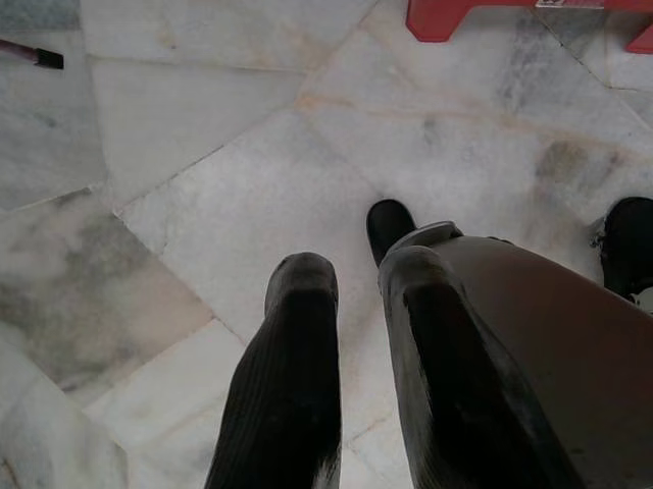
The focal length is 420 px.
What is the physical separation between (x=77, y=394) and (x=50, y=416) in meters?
0.069

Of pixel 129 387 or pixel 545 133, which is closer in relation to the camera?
pixel 545 133

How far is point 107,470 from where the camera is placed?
723 mm

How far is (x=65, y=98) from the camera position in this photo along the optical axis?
0.626 m

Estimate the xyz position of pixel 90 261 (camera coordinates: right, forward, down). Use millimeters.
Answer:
(-385, 661, 26)

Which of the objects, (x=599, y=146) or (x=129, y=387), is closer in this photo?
(x=599, y=146)

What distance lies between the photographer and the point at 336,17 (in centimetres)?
57.8

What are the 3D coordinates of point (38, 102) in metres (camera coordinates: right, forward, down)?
(-0.448, 0.630, -0.219)

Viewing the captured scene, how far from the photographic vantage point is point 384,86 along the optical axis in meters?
0.586

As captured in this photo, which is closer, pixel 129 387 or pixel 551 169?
pixel 551 169

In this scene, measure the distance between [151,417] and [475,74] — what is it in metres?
0.740

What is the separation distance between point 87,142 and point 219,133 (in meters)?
0.210

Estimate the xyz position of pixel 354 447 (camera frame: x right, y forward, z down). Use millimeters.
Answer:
(39, 668, 328)

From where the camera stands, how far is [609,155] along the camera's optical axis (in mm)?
576

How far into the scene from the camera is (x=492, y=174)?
0.593m

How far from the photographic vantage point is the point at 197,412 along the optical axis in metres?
0.684

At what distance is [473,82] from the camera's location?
0.577m

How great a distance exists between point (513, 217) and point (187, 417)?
0.607m

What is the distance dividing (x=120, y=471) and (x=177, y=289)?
13.93 inches

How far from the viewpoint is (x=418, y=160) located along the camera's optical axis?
1.962 ft

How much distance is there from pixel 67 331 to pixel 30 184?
24.5 centimetres
